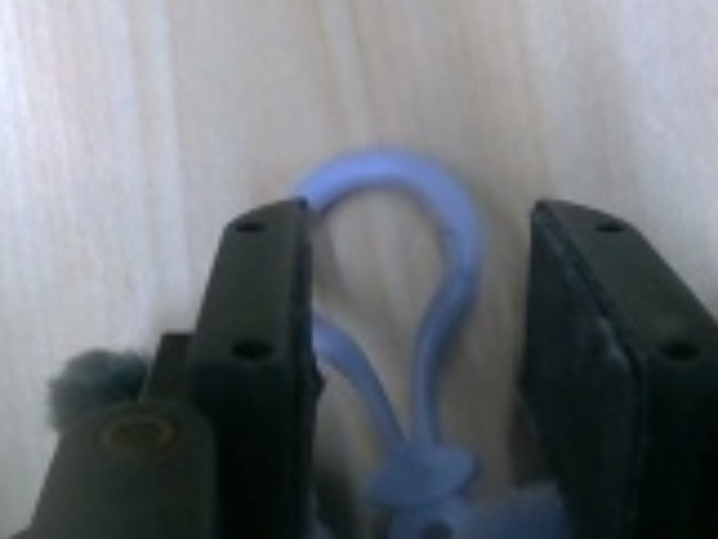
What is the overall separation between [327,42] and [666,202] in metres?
0.047

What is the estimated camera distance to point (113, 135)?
0.131m

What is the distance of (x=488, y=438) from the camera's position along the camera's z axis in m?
0.114

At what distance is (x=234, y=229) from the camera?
0.318 feet

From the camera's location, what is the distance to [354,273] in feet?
0.413

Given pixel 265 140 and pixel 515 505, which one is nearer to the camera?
pixel 515 505

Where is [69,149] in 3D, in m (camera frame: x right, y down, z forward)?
(-0.040, -0.017, 0.133)

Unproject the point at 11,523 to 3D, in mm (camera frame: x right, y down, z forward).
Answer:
(-51, 37, 142)

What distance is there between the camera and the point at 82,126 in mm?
132

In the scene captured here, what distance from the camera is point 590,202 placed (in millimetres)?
119

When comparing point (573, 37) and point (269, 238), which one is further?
point (573, 37)

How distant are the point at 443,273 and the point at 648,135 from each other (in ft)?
0.099

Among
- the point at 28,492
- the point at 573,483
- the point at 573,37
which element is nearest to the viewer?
the point at 573,483

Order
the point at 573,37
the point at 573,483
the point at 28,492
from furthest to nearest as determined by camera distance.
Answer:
the point at 28,492 > the point at 573,37 > the point at 573,483

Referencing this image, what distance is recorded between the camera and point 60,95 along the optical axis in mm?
132

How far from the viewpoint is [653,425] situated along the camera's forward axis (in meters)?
0.073

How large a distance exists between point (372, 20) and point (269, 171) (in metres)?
0.024

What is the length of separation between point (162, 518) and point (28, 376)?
83 millimetres

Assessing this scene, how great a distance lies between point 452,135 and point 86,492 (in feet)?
0.232

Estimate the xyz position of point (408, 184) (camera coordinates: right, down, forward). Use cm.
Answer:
(0.6, -1.1, 12.3)

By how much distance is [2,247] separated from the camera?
0.137 meters

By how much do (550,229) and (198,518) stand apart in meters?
0.048

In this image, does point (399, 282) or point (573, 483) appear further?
point (399, 282)
